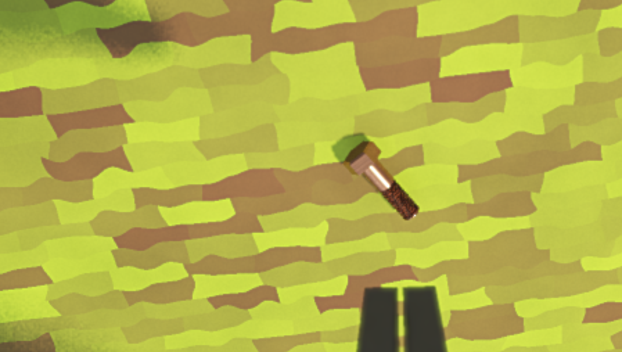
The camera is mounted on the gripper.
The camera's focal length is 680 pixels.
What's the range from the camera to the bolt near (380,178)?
approx. 250 mm
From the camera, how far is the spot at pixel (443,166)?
approx. 257 mm
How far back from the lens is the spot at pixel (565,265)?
approx. 271 mm
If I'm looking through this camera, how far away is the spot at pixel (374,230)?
approx. 271 mm
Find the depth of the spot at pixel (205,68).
approx. 250 mm
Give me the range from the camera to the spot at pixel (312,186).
approx. 265 mm
